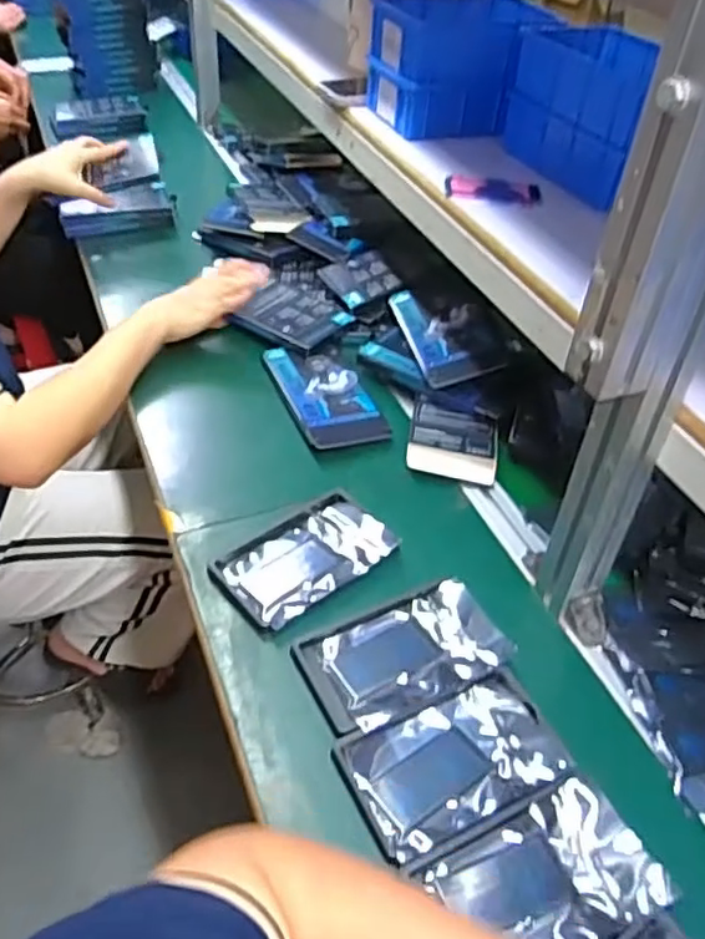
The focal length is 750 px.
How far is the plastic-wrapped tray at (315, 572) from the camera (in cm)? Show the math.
Endpoints: (234, 604), (372, 515)
Real size ≈ 15.3 cm
Size in the image = sqrt((372 - 234)^2 + (604 - 515)^2) = 164 px
Depth = focal length * real size / size in the image = 750 * 15.3 / 164 = 70.0 cm
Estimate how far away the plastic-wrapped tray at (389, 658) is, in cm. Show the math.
Endpoints: (314, 698), (493, 621)
Real size ≈ 16.5 cm
Size in the image = sqrt((493 - 314)^2 + (698 - 621)^2) = 195 px
Depth = focal length * real size / size in the image = 750 * 16.5 / 195 = 63.5 cm
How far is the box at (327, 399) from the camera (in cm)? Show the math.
Endpoints: (264, 352), (390, 439)
Real size ≈ 17.8 cm
Size in the image = sqrt((390 - 264)^2 + (439 - 352)^2) = 153 px
Depth = focal length * real size / size in the image = 750 * 17.8 / 153 = 87.3 cm
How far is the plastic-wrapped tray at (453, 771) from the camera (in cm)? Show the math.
Endpoints: (363, 816), (542, 719)
Real size ≈ 15.3 cm
Size in the image = sqrt((542 - 363)^2 + (816 - 719)^2) = 204 px
Depth = focal length * real size / size in the image = 750 * 15.3 / 204 = 56.2 cm
